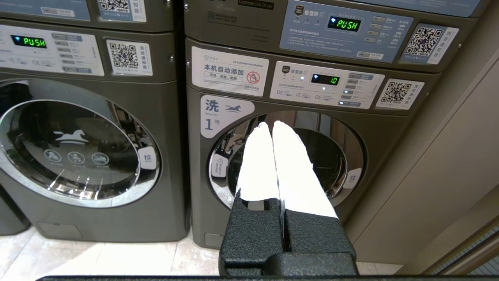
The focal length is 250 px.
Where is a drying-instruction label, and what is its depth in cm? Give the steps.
Position in the image: (229, 72)
Opposite edges: (191, 66), (265, 78)
Apparent size = sqrt((265 - 191)**2 + (78 - 66)**2) = 75 px
Physical size ~ 18.8 cm
Depth = focal length * physical size / apparent size = 250 * 18.8 / 75 = 62.7 cm
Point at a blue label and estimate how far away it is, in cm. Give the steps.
Position in the image: (326, 29)
Opposite edges: (283, 23), (402, 41)
Apparent size = sqrt((402 - 283)**2 + (41 - 23)**2) = 120 px
Physical size ~ 28.0 cm
Depth = focal length * physical size / apparent size = 250 * 28.0 / 120 = 58.3 cm
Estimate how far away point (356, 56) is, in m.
0.600
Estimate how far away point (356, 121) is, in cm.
73.2
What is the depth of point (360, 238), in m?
1.144
